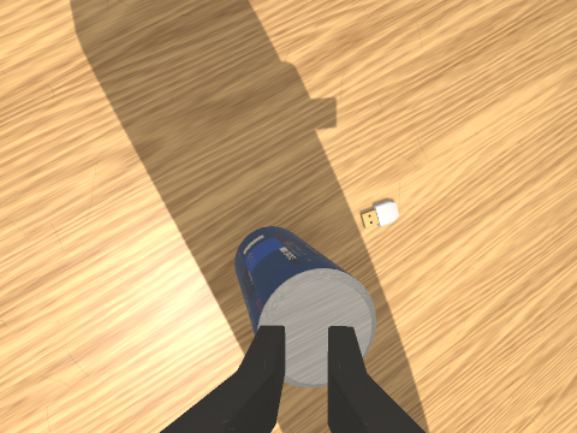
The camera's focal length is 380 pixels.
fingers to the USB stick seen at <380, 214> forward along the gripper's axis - 18 cm
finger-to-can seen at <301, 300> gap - 3 cm
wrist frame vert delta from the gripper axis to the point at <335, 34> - up by 15 cm
